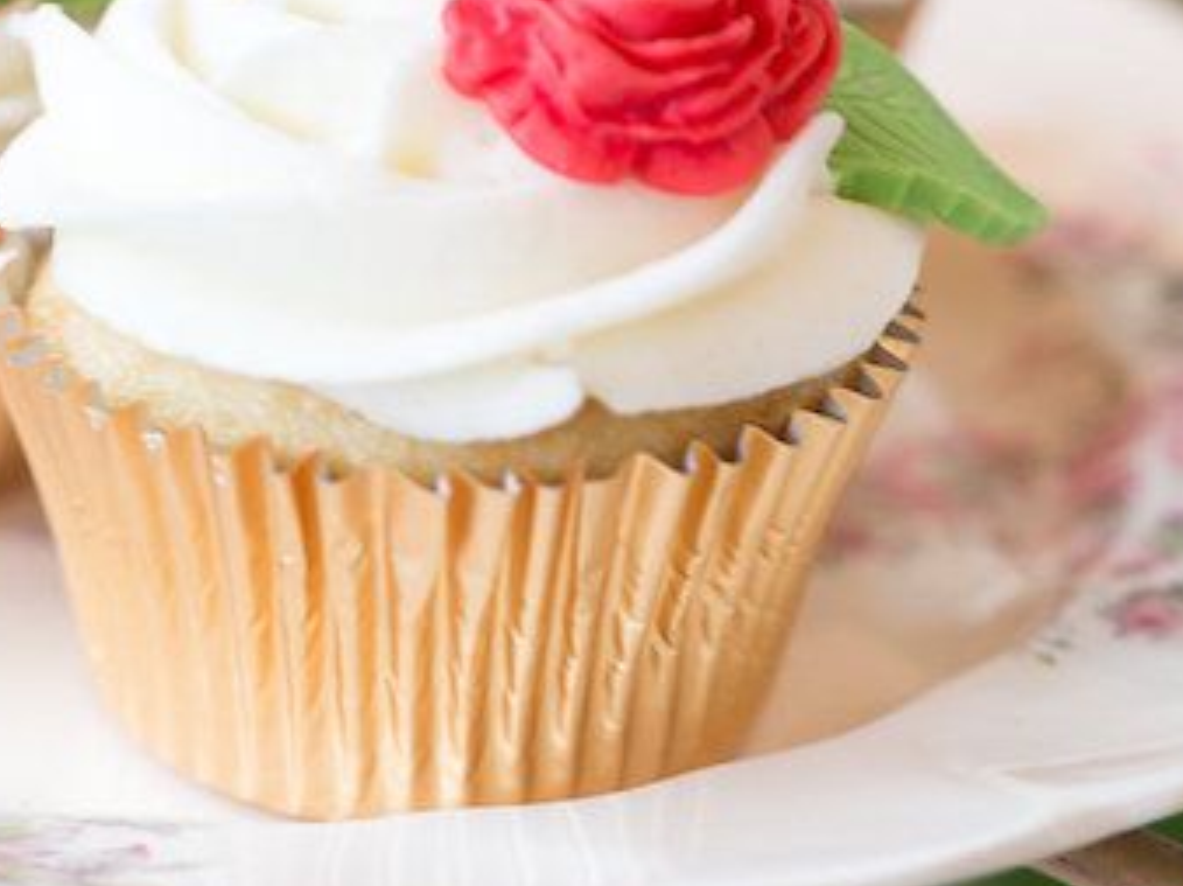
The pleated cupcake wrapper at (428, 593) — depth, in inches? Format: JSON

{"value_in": 20}

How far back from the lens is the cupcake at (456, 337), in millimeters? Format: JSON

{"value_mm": 479}

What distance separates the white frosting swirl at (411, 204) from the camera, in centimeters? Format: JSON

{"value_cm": 48}

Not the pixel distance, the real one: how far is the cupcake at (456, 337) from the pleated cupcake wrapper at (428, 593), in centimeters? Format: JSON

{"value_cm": 3}

